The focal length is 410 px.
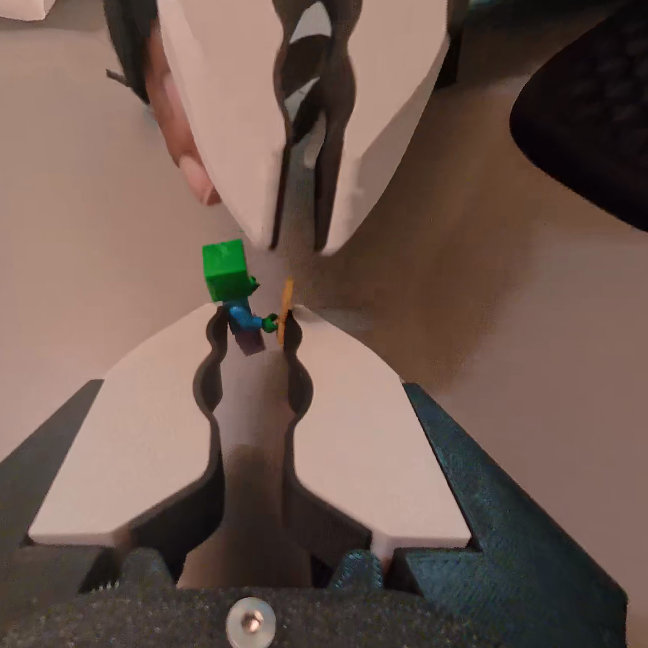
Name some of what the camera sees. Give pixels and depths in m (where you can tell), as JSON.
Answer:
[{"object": "small minifigure", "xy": [235, 295], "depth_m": 0.119}, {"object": "black mesh chair", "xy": [646, 114]}]

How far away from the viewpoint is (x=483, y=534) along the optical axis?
0.067 m

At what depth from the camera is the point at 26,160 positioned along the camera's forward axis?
212mm

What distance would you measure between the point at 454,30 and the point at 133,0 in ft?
0.255

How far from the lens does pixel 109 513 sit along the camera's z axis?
0.193 feet

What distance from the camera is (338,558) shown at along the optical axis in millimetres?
70

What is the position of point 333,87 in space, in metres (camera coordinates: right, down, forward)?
(0.000, -0.056, 0.102)

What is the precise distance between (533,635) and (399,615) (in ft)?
0.060

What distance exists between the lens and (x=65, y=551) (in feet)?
0.175

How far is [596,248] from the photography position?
20.5 centimetres

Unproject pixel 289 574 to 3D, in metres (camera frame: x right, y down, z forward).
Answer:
(-0.014, 0.084, 0.134)

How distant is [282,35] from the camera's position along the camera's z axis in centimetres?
8.9

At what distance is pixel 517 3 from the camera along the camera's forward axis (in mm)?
288
